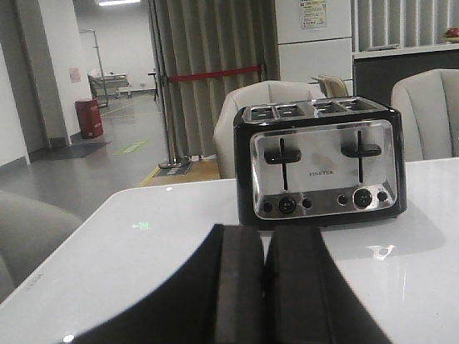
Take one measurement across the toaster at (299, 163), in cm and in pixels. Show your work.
True size ≈ 24.5 cm
Edge pixels: (236, 168), (403, 156)
Size in the image = sqrt((403 - 236)^2 + (168 - 156)^2) = 167 px
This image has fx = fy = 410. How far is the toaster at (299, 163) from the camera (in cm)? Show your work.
Distance from the camera = focal length * true size / size in the image = 410 * 24.5 / 167 = 60.1 cm
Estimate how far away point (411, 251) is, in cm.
52.9
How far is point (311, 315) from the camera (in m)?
0.079
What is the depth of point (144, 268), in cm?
55.4
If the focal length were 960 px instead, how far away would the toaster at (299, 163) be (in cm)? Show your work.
Distance from the camera = focal length * true size / size in the image = 960 * 24.5 / 167 = 140.8 cm
